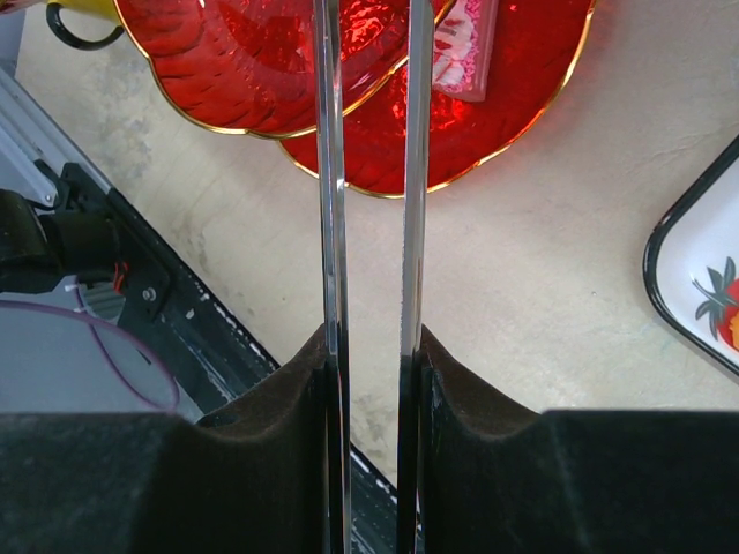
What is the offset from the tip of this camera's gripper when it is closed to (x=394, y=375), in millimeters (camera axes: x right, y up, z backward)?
(15, -57, -206)

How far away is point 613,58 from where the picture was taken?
0.817 ft

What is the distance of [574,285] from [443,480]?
23.9 centimetres

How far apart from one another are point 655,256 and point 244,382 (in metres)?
0.353

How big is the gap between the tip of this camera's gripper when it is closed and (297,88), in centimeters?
12.6

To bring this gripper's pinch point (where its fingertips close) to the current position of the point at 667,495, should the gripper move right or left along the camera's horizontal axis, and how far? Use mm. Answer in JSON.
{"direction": "right", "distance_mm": 21}

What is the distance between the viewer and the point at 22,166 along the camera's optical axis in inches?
21.81

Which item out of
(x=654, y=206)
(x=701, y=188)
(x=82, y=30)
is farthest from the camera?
(x=82, y=30)

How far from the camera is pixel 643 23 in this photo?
24.0cm

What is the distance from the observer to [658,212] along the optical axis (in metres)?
0.252

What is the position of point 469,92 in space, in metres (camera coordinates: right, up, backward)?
(0.054, 0.111, -0.263)

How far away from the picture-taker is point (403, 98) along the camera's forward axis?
30.9 cm

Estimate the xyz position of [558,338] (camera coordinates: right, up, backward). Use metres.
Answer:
(0.117, -0.036, -0.291)

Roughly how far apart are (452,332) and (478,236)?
0.072 meters

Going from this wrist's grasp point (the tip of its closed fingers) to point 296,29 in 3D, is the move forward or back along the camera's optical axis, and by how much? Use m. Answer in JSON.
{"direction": "forward", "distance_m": 0.059}

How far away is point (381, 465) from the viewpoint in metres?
0.377

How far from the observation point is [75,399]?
0.587 metres

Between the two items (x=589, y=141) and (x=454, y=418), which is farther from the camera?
(x=589, y=141)

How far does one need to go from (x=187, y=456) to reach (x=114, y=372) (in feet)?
1.896

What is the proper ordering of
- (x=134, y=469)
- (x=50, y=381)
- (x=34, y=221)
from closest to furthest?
(x=134, y=469)
(x=34, y=221)
(x=50, y=381)

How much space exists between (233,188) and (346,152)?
0.444 ft

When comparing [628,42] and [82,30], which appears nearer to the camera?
[628,42]

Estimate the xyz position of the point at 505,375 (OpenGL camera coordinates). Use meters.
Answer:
(0.088, -0.064, -0.312)

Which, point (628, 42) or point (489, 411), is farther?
point (628, 42)

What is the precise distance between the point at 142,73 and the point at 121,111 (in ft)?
0.162

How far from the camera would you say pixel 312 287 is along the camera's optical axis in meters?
0.378

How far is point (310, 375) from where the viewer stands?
0.097 meters
